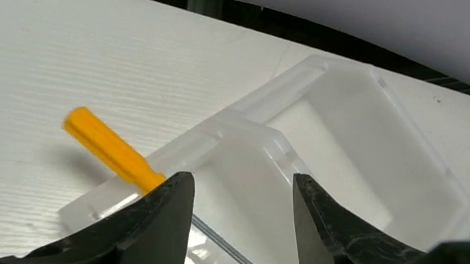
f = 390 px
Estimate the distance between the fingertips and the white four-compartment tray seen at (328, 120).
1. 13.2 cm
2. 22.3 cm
2
